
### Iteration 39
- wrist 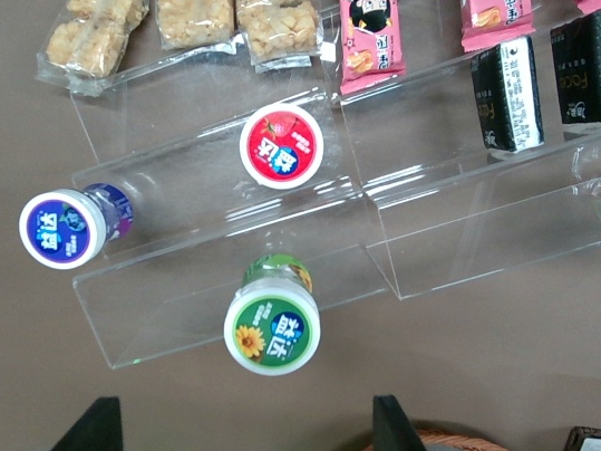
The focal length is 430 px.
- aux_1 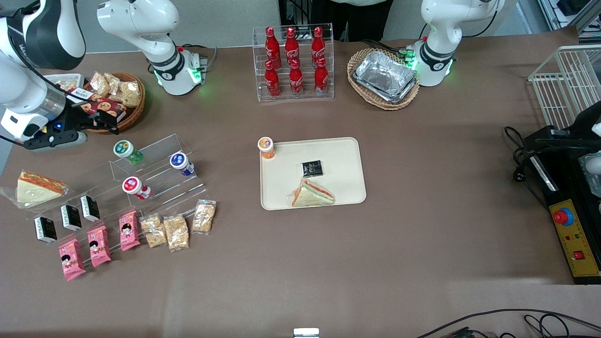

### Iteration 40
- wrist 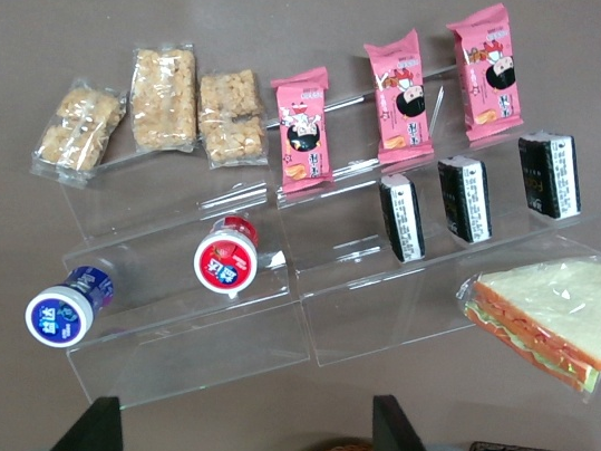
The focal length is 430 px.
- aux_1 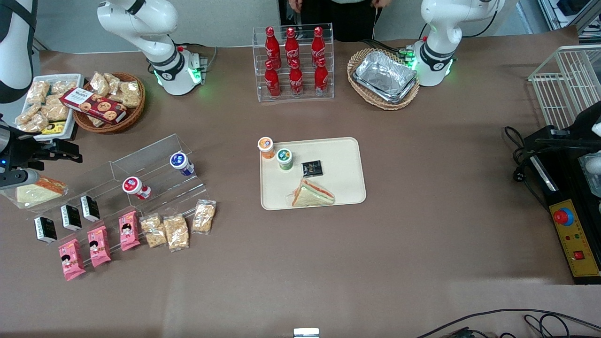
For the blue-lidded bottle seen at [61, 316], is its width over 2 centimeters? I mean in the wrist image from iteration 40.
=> yep
